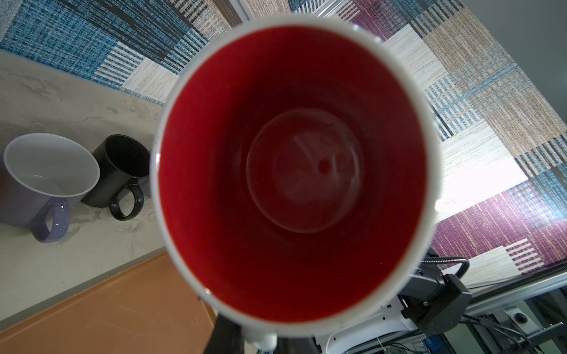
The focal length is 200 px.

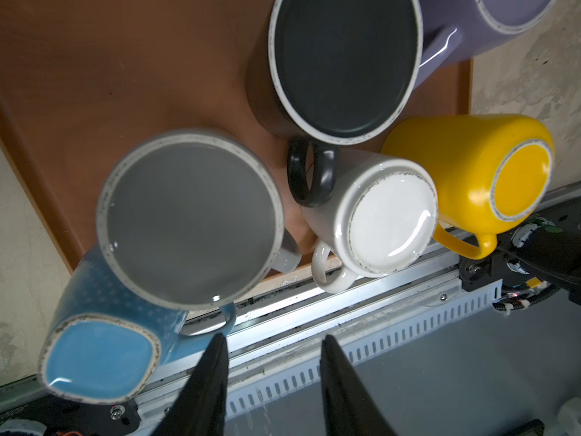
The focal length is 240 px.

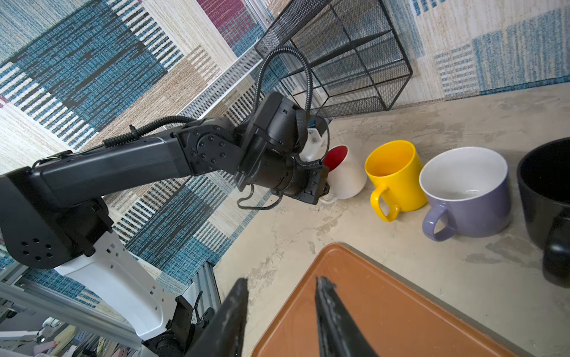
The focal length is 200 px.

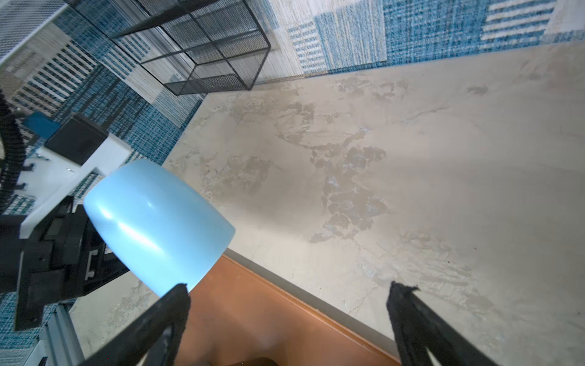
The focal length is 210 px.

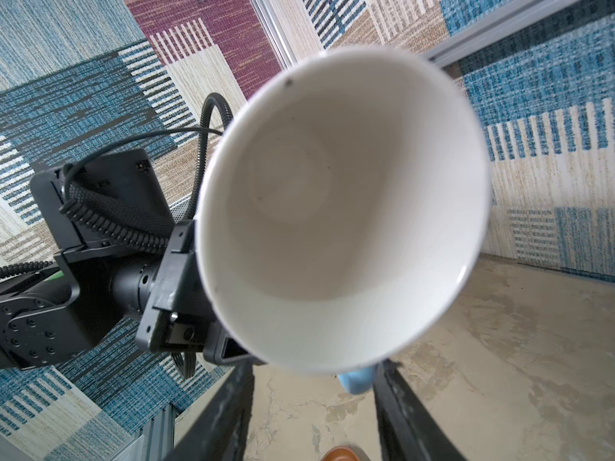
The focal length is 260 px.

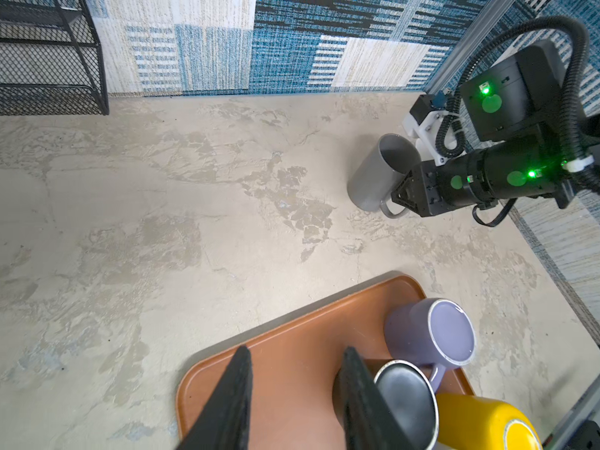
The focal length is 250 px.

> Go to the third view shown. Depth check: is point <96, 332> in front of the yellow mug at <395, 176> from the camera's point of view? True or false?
false
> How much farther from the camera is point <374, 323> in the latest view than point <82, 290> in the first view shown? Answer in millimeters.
123 millimetres
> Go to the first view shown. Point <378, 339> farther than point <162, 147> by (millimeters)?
319 millimetres
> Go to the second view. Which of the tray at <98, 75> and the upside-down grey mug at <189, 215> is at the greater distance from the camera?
the tray
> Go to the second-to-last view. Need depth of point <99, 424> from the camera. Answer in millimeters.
636 millimetres
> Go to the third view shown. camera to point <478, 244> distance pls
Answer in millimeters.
268 millimetres
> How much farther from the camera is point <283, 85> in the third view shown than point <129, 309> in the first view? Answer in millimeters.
495 millimetres
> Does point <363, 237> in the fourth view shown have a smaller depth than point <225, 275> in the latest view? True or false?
true
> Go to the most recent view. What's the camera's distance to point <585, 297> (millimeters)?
550 millimetres
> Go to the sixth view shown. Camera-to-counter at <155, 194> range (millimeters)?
378 millimetres
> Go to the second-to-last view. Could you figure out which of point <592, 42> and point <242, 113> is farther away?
point <592, 42>
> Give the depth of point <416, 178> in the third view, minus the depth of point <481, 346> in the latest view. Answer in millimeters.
-112 millimetres
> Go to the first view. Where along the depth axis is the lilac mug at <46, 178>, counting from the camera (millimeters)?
298 millimetres
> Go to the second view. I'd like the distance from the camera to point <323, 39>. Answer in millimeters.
113 millimetres
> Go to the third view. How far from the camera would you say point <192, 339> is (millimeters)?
412 millimetres
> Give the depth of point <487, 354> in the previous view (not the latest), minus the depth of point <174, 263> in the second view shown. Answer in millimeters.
276 millimetres
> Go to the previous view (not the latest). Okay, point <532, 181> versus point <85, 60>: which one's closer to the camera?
point <532, 181>
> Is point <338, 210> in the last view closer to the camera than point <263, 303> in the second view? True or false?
false
